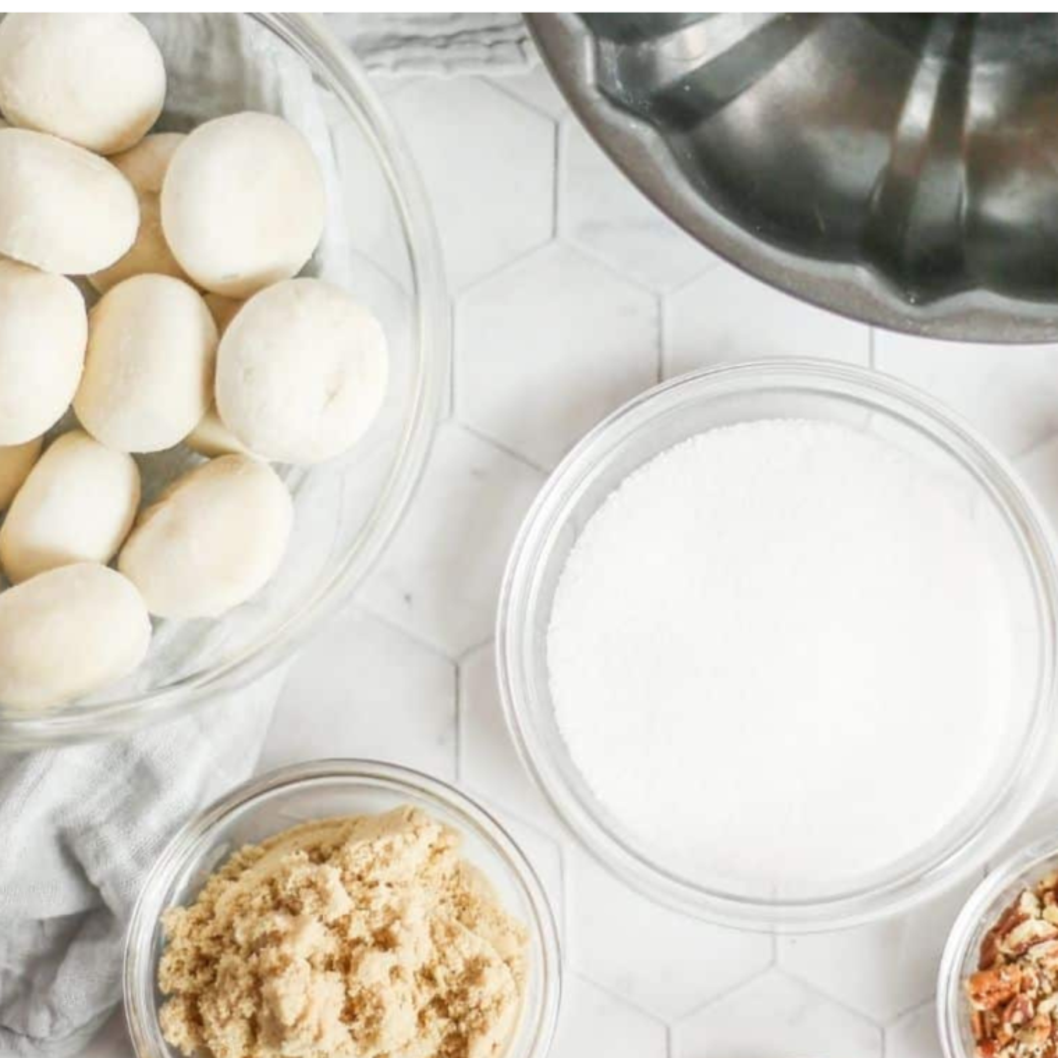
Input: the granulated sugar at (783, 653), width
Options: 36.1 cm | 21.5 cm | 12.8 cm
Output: 12.8 cm
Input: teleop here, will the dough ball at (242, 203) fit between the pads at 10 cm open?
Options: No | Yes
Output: Yes
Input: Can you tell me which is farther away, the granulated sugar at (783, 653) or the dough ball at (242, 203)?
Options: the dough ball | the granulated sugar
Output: the granulated sugar
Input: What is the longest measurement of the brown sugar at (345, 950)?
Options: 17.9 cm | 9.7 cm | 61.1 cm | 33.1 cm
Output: 9.7 cm
